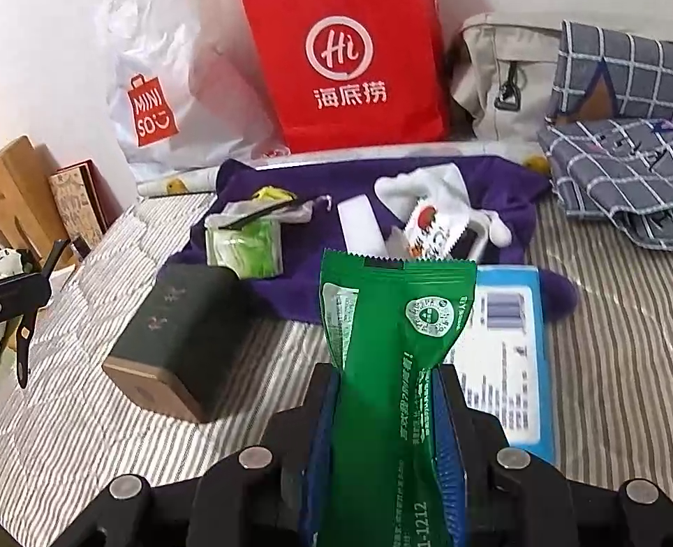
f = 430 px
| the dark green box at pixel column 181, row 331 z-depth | 31.1 cm. |
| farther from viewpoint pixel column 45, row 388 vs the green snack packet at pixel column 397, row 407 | Pixel column 45, row 388. |
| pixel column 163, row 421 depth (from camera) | 32.8 cm. |
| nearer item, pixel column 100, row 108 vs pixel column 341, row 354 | Pixel column 341, row 354. |
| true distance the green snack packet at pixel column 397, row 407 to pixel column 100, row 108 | 91.8 cm. |
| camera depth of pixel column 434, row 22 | 45.5 cm. |
